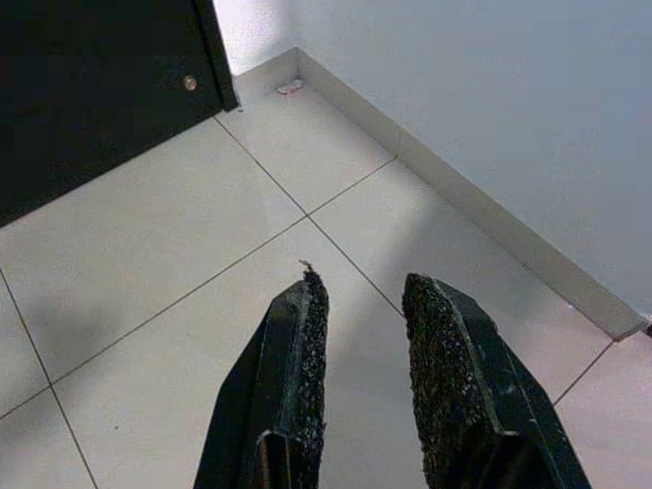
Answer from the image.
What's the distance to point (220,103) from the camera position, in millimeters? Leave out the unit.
1103
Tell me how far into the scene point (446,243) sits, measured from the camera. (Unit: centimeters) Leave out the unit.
91.1
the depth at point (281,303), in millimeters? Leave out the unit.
94
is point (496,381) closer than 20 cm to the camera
Yes
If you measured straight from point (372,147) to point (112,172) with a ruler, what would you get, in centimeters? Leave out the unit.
63.1
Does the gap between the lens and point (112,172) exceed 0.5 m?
Yes
